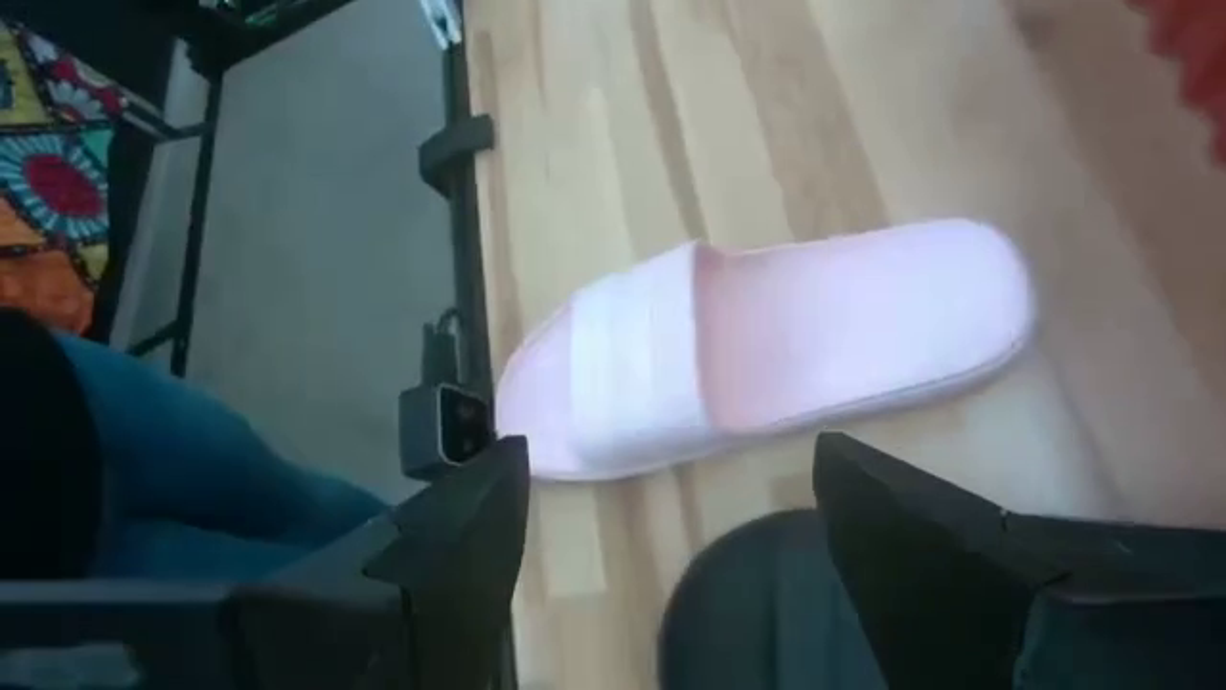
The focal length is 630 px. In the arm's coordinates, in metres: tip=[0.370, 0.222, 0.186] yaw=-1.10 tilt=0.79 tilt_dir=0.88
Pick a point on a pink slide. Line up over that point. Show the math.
Pink slide: at (717, 347)
Where the gripper would land: (794, 523)
Error right in the picture ~ -0.030 m
Error up in the picture ~ 0.083 m
Picture right, in the arm's axes = (cos(yaw), sin(yaw)) = (cos(-1.10), sin(-1.10)) = (0.454, -0.891)
Picture up, in the arm's axes = (-sin(yaw), cos(yaw)) = (0.891, 0.454)
Move = error right * picture right + error up * picture up = -0.030 * (0.454, -0.891) + 0.083 * (0.891, 0.454) = (0.060, 0.064) m
New position = tip + move = (0.370, 0.222) + (0.060, 0.064) = (0.430, 0.286) m
Length of the move = sqrt(0.060**2 + 0.064**2) = 0.088 m
Lined up before the move (within 0.02 m)? 0.088 >= 0.02, so no
